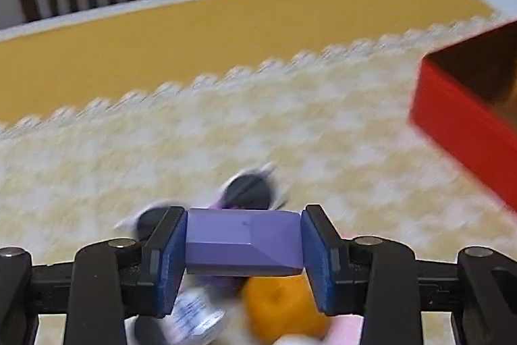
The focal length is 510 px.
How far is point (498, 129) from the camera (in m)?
0.34
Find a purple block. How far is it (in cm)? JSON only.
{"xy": [224, 240], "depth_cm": 13.7}
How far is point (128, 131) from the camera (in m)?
0.44
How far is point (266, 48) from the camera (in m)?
0.54
